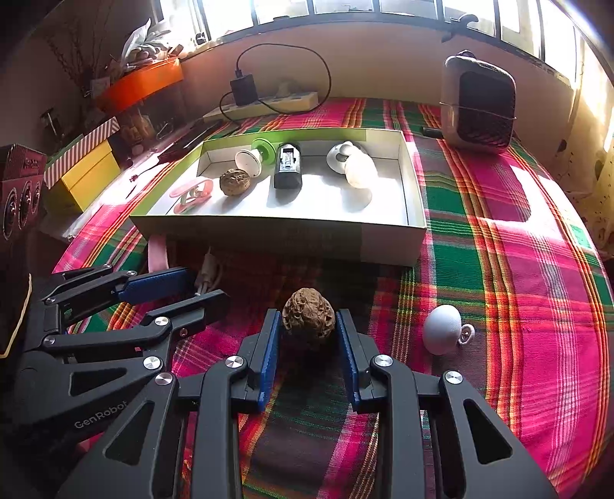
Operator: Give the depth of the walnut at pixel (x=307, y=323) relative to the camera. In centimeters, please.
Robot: 10.3 cm
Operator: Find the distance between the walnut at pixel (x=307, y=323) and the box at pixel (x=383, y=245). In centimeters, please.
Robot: 6.6 cm
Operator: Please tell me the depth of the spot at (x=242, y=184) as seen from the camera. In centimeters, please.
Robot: 20.9 cm
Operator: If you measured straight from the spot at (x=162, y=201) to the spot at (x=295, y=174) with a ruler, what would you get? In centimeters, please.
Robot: 14.5 cm
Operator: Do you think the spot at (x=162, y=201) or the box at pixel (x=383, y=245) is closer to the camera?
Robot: the box at pixel (x=383, y=245)
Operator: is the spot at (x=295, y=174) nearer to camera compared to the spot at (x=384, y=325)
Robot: no
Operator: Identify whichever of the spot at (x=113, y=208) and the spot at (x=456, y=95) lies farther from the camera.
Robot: the spot at (x=113, y=208)
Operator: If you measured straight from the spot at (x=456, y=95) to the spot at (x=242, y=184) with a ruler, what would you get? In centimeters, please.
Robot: 27.4 cm
